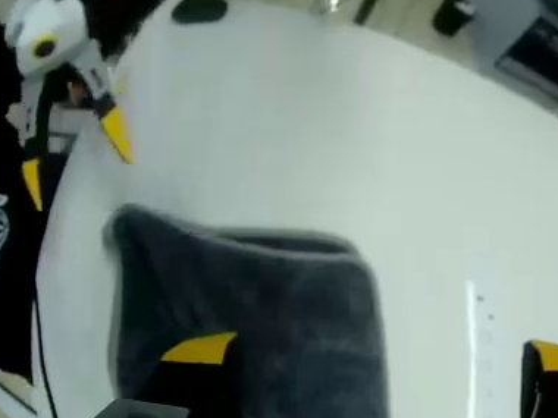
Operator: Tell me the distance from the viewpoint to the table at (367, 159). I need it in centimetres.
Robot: The camera sees the table at (367, 159) at a depth of 40 cm.
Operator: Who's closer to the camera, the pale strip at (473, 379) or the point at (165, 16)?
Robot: In the comparison between the pale strip at (473, 379) and the point at (165, 16), the closer to the camera is the pale strip at (473, 379).
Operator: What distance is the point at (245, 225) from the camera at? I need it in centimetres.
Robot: In this image, the depth of the point at (245, 225) is roughly 35 cm.
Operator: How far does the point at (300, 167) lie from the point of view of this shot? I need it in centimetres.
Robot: Along the camera's viewing axis, the point at (300, 167) is 38 cm out.
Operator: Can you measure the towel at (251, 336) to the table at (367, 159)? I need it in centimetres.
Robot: The table at (367, 159) lies at a distance from the towel at (251, 336) of about 27 cm.
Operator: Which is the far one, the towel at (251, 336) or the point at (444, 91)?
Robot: Ranking the towel at (251, 336) and the point at (444, 91) by depth, the farther comes out as the point at (444, 91).
